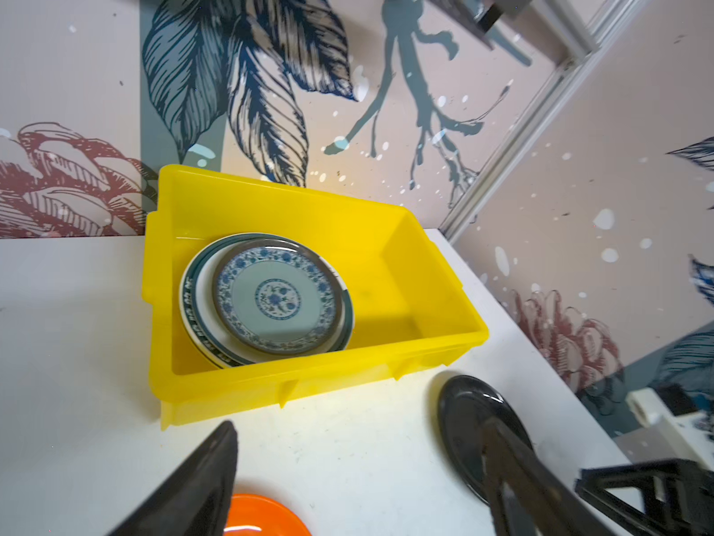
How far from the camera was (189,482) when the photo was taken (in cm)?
7.0

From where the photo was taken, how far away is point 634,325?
20.65 inches

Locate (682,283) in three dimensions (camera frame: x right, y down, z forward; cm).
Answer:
(51.3, 2.2, 47.2)

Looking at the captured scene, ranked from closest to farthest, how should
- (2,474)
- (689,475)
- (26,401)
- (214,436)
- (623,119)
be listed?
(214,436), (2,474), (26,401), (689,475), (623,119)

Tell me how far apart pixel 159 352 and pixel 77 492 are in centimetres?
11.4

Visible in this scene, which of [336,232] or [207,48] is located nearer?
[207,48]

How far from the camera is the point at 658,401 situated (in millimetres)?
319

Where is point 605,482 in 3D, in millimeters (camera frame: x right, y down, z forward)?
(235, 189, 287)

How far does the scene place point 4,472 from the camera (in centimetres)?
20.6

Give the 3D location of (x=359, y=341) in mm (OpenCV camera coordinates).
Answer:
(3, 92, 410)

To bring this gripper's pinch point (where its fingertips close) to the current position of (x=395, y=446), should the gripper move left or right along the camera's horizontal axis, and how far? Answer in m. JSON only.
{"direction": "right", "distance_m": 0.042}

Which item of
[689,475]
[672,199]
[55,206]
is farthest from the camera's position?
[672,199]

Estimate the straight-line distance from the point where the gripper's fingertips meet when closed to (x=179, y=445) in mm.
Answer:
238

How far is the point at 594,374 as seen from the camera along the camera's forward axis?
1.911 feet

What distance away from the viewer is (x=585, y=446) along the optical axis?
18.82 inches

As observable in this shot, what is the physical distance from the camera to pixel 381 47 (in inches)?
15.06

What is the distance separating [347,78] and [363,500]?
1.486 feet

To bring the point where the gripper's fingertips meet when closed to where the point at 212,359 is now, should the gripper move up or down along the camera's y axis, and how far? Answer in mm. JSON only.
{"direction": "down", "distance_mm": 30}

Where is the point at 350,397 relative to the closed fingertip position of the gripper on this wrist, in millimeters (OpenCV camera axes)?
(-8, 93, 259)

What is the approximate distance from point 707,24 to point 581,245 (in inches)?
13.21

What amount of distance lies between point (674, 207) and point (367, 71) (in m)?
0.517

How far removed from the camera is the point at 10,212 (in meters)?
0.302

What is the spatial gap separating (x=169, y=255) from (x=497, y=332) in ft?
1.801

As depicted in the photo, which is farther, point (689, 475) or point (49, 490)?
point (689, 475)

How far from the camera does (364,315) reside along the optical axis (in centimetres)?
44.5

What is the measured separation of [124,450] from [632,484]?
442 millimetres

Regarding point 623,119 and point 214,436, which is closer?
point 214,436
